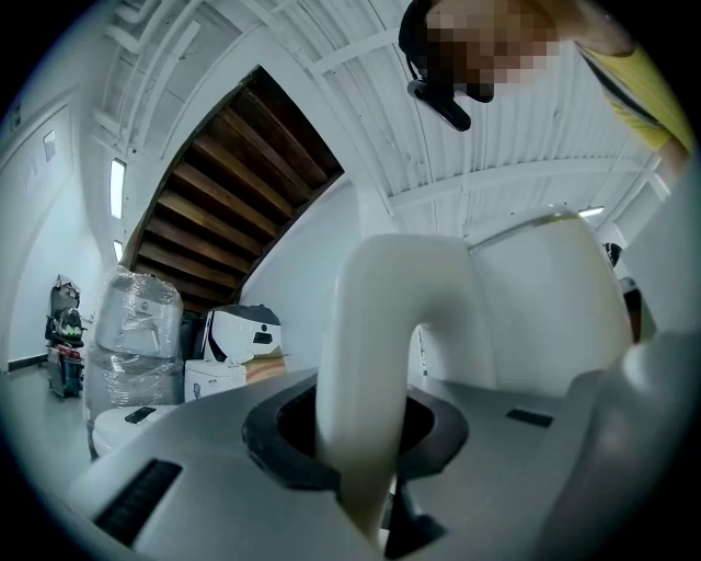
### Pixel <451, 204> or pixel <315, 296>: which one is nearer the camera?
Pixel <315, 296>, I think.

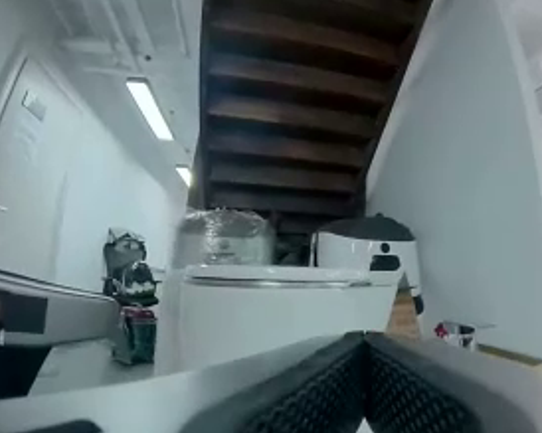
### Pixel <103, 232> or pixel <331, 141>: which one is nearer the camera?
Pixel <331, 141>, I think.

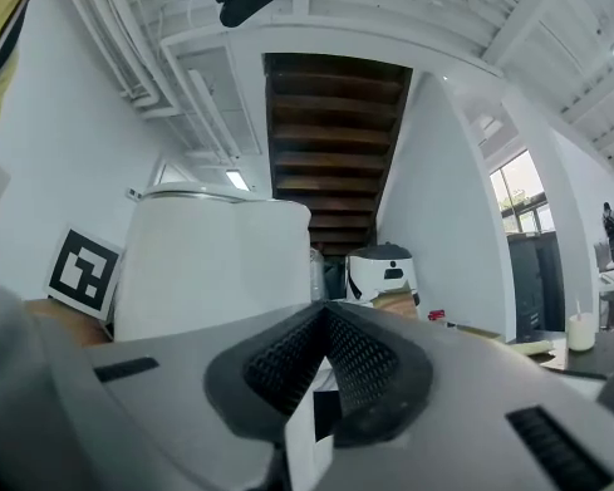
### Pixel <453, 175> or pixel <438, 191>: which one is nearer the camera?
Pixel <453, 175>, I think.

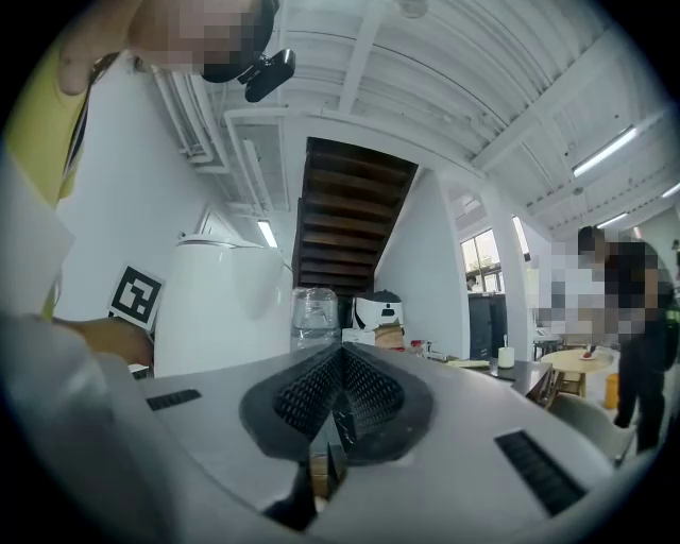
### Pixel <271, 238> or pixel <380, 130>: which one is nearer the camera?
Pixel <380, 130>, I think.

